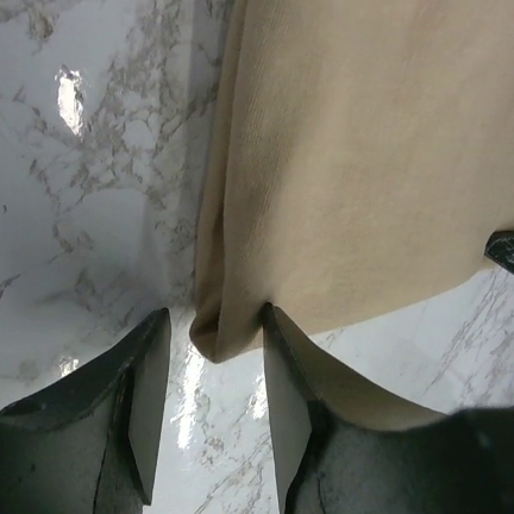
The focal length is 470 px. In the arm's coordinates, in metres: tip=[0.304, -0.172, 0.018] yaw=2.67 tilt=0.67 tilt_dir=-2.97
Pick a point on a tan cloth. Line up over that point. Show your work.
Tan cloth: at (397, 110)
Where the gripper would land: (212, 319)
Error right in the image ≈ 0.070 m
Error up in the image ≈ 0.058 m
Image right, in the arm's axes = (cos(yaw), sin(yaw)) = (cos(2.67), sin(2.67)) = (-0.891, 0.454)
Image up, in the arm's axes = (-sin(yaw), cos(yaw)) = (-0.454, -0.891)
Move = error right · image right + error up · image up = 0.070 · (-0.891, 0.454) + 0.058 · (-0.454, -0.891) = (-0.089, -0.020) m
Target = tip + move = (0.304, -0.172) + (-0.089, -0.020) = (0.215, -0.192) m
Distance to move = √((-0.089)² + (-0.020)²) = 0.091 m
Lined up before the move (within 0.02 m)? 0.091 ≥ 0.02, so no
